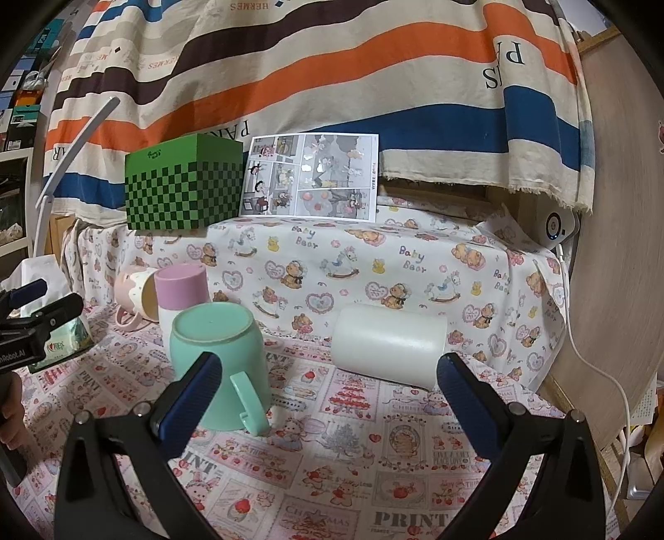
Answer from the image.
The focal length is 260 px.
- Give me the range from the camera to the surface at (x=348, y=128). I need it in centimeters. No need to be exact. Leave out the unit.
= 38
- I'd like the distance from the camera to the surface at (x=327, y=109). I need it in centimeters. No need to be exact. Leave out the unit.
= 36
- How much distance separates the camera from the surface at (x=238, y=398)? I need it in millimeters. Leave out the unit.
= 174
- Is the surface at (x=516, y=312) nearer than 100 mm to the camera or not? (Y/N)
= N
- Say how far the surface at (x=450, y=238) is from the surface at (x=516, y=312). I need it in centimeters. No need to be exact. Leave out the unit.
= 13
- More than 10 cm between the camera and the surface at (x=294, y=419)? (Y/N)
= Y
